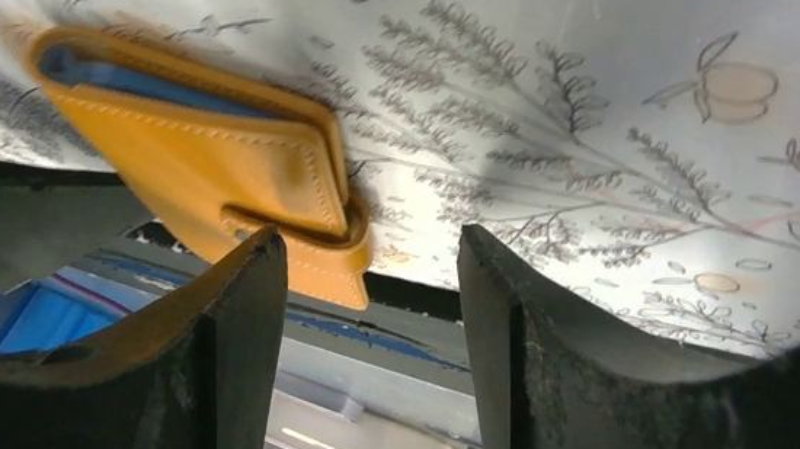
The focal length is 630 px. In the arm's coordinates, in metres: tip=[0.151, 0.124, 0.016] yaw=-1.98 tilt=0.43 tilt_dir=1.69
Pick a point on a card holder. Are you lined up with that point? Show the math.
Card holder: at (221, 147)
Going straight down, the gripper lands at: (395, 180)
Error right in the image ≈ -0.035 m
Error up in the image ≈ 0.018 m
Image right, in the arm's axes = (cos(yaw), sin(yaw)) = (cos(-1.98), sin(-1.98)) = (-0.398, -0.917)
Image up, in the arm's axes = (-sin(yaw), cos(yaw)) = (0.917, -0.398)
Move = error right · image right + error up · image up = -0.035 · (-0.398, -0.917) + 0.018 · (0.917, -0.398) = (0.030, 0.025) m
Target = tip + move = (0.151, 0.124) + (0.030, 0.025) = (0.181, 0.149) m
Distance to move = √(0.030² + 0.025²) = 0.039 m
Lined up (within 0.02 m)? 0.039 ≥ 0.02, so no
